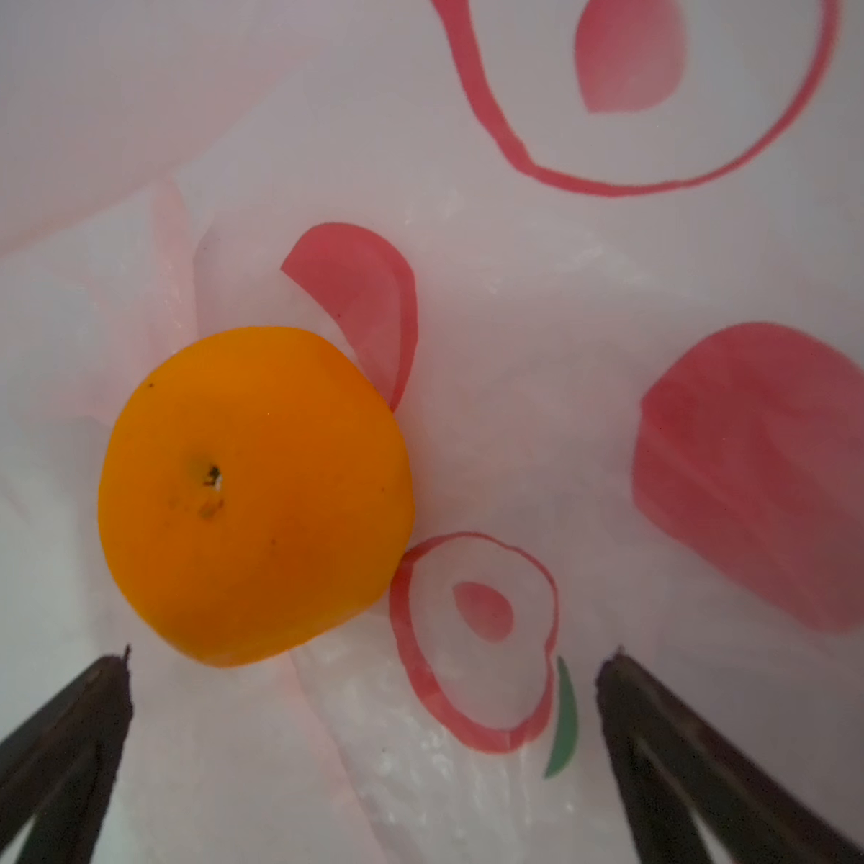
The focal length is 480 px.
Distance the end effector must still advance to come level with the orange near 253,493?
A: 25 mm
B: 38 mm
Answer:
A
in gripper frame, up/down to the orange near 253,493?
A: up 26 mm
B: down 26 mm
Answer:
A
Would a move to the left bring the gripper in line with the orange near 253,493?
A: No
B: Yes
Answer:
B
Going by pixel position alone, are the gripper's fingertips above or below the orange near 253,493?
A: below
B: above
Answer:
A
